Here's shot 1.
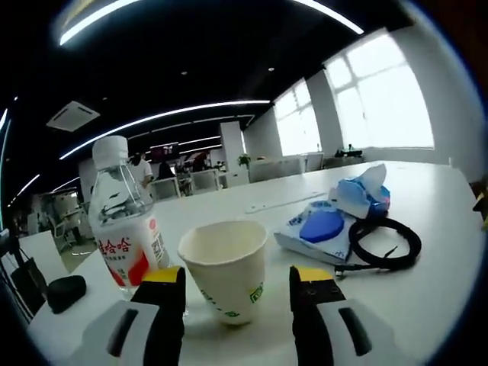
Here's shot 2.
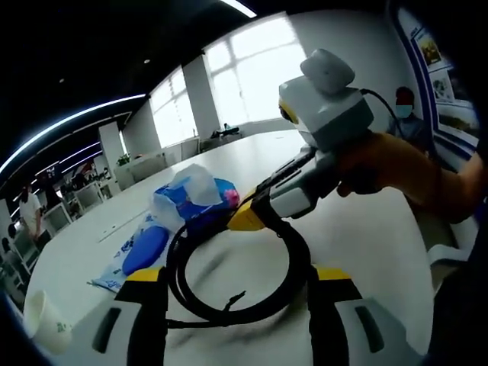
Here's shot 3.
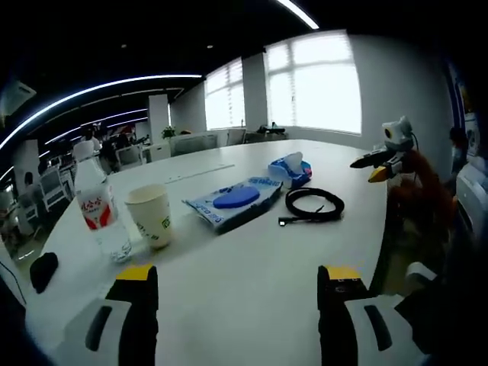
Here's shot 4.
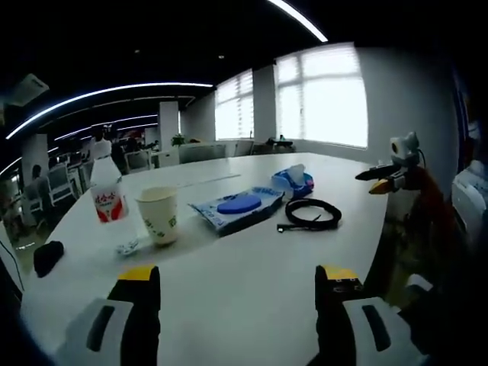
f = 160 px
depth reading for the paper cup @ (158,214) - 216 mm.
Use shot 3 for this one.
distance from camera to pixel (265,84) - 2381 mm.
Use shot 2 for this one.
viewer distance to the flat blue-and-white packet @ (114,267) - 178 mm.
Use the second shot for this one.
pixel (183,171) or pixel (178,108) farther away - Pixel (178,108).
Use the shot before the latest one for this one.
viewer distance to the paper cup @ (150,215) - 192 mm.
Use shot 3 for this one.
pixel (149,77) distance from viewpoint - 2724 mm.
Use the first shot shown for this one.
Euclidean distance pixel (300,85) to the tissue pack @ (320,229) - 3549 mm.
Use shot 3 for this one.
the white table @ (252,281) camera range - 162 mm.
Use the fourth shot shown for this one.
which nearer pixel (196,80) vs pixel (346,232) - Pixel (346,232).
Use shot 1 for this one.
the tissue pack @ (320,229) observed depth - 245 mm.
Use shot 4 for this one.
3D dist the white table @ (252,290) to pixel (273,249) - 82 mm.
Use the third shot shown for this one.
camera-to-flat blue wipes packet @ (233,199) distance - 325 mm.
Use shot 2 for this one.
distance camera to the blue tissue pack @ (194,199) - 235 mm.
